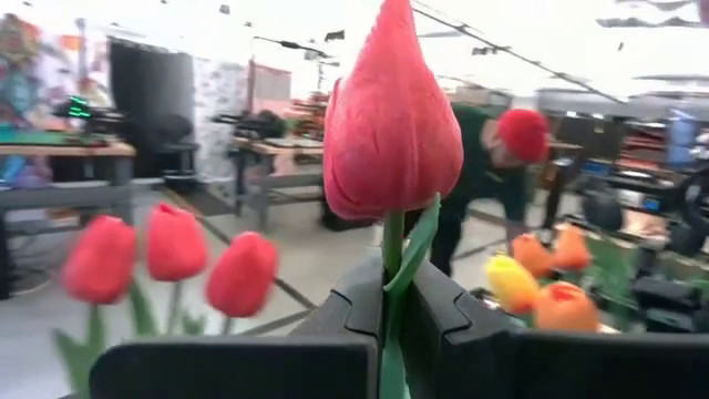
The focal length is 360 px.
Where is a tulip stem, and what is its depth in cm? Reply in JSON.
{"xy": [394, 217], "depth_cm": 8.7}
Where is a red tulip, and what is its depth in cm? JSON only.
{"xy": [392, 161], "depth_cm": 8.0}
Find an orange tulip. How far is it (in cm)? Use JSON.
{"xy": [565, 309], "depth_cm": 21.4}
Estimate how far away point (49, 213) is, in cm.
246.0
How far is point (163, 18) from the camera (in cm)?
466.5
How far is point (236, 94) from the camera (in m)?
5.608
